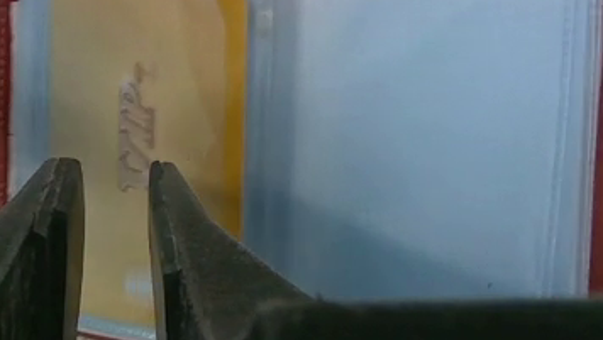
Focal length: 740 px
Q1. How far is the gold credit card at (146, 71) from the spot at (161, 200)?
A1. About 7.4 cm

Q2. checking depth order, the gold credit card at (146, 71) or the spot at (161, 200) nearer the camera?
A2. The spot at (161, 200)

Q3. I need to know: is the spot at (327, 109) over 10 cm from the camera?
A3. Yes

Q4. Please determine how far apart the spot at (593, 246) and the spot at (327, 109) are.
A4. About 6.0 cm

